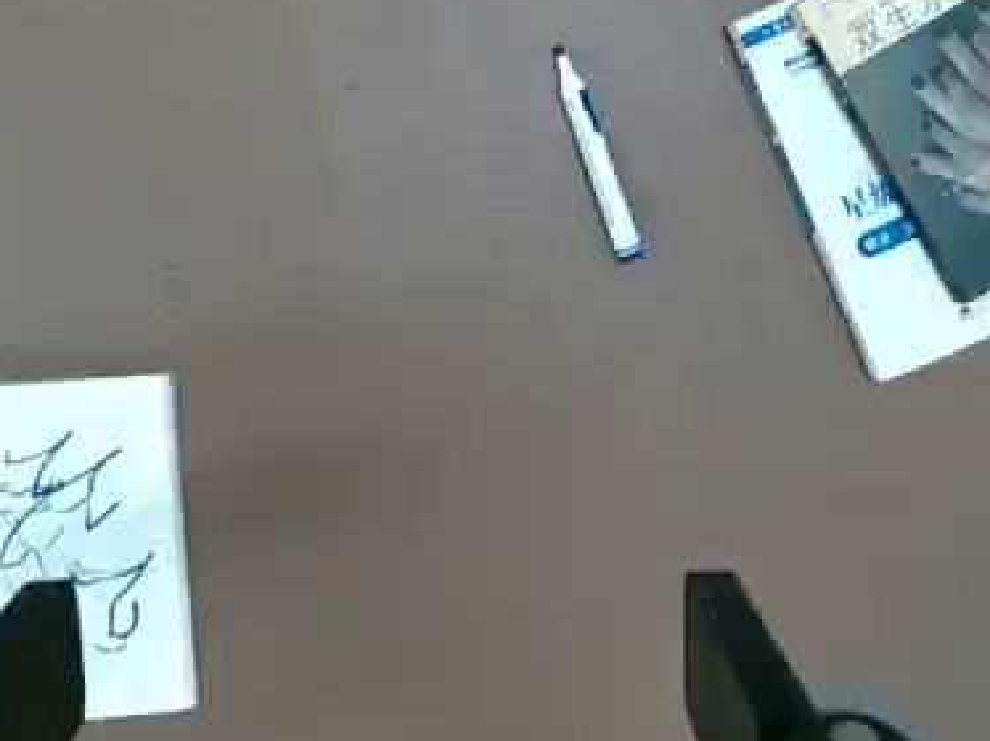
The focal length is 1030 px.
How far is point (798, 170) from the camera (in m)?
0.617
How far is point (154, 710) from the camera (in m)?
0.636
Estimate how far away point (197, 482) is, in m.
0.635
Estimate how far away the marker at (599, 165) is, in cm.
62.5
